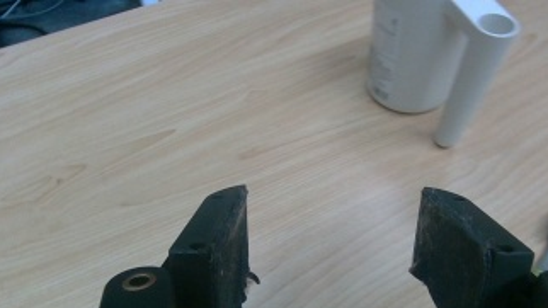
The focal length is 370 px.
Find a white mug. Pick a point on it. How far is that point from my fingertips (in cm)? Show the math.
Where the fingertips would meet: at (331, 229), depth ≈ 11.4 cm
White mug: at (441, 38), depth ≈ 23.5 cm
Forward = object depth − fingertip depth = 23.5 − 11.4 = 12.1 cm
Right of the fingertips ≈ 8.1 cm
Down from the fingertips ≈ -11.4 cm
Straight-line distance = √(forward² + right² + down²) = √(12.1² + 8.1² + (-11.4)²) = 18.5 cm
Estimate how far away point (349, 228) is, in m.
0.246
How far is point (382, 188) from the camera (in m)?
0.262
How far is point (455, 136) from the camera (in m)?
0.267
